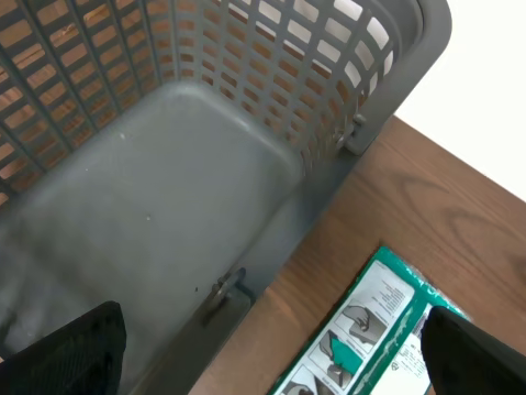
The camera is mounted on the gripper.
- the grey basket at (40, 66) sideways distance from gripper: 8.3 inches to the left
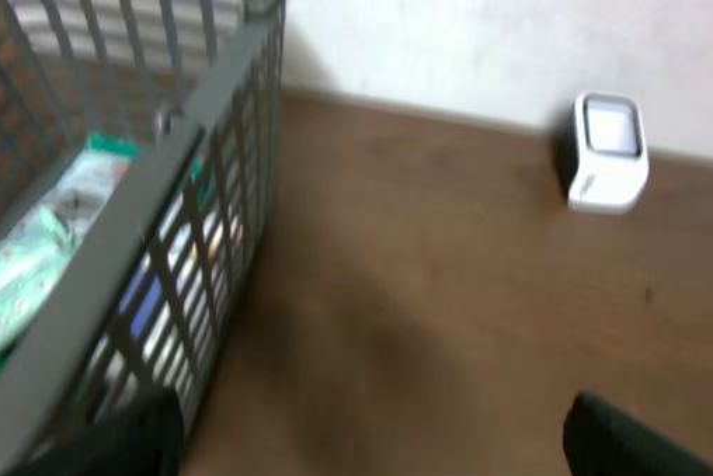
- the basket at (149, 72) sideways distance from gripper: 8.6 inches to the left
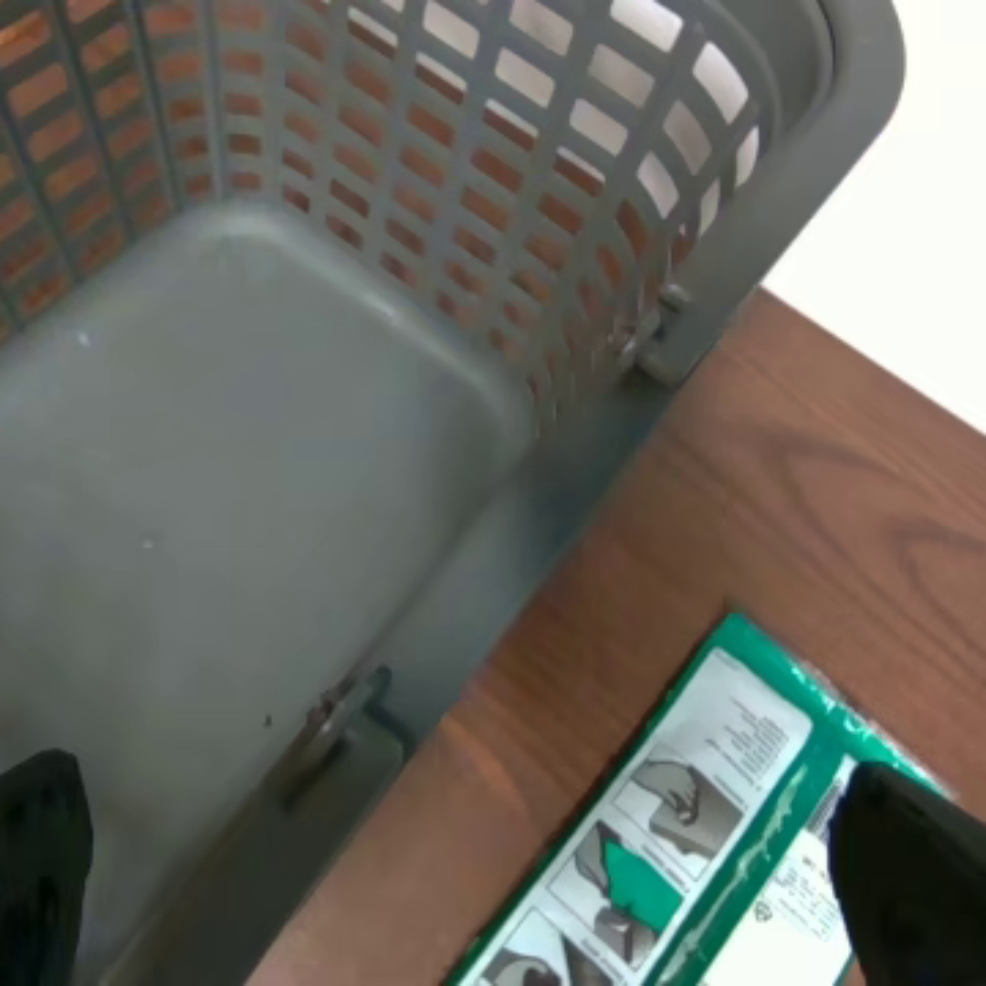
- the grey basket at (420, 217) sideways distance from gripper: 0.9 inches to the left
